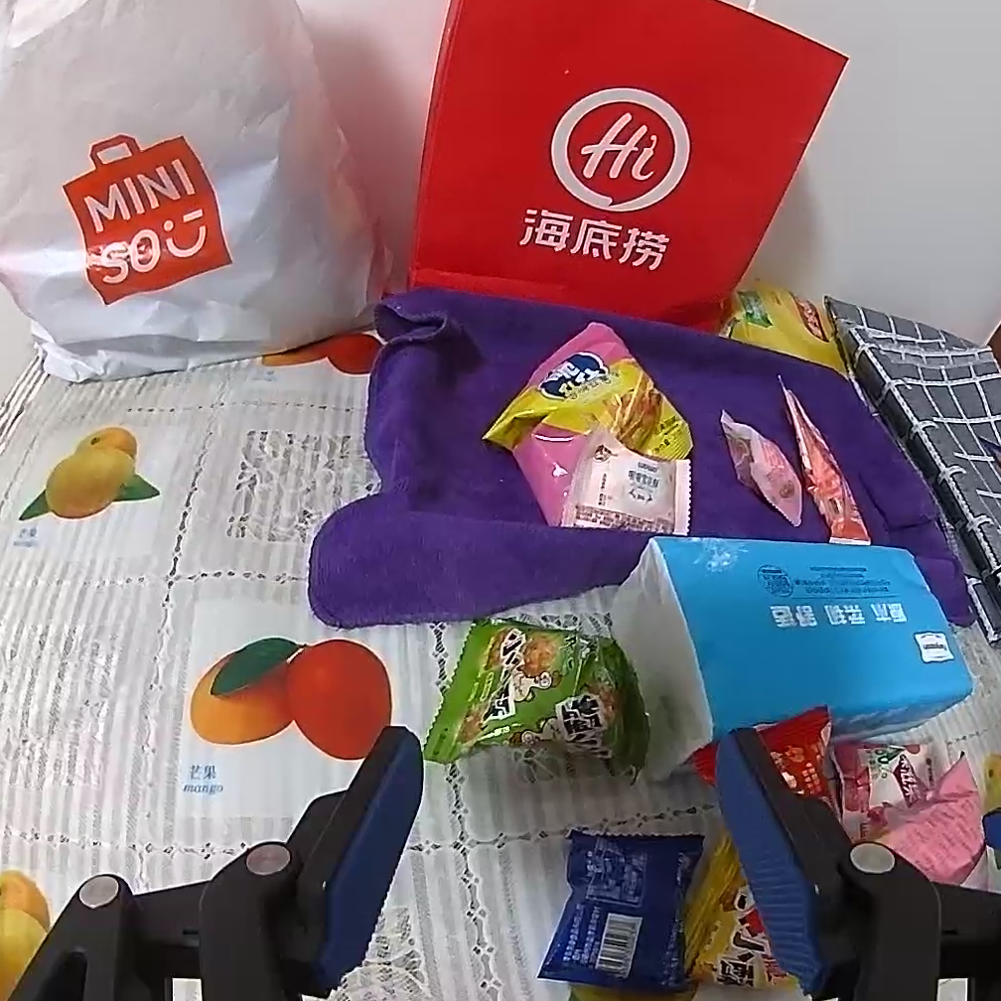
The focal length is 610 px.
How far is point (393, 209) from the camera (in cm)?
38.1
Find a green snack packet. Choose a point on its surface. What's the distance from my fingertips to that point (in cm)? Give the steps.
Where the fingertips would meet: pixel (567, 742), depth ≈ 13.1 cm
Green snack packet: pixel (527, 684), depth ≈ 20.7 cm
Forward = object depth − fingertip depth = 20.7 − 13.1 = 7.6 cm
Right of the fingertips ≈ -1.4 cm
Down from the fingertips ≈ 0.0 cm
Distance = √(forward² + right² + down²) = √(7.6² + (-1.4)² + 0.0²) = 7.7 cm
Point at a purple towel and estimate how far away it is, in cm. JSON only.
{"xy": [456, 541], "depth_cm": 24.1}
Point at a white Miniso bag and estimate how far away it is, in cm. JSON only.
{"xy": [152, 156], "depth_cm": 19.2}
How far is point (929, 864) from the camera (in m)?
0.184
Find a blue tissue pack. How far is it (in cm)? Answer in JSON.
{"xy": [731, 636], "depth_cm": 21.7}
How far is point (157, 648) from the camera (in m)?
0.211
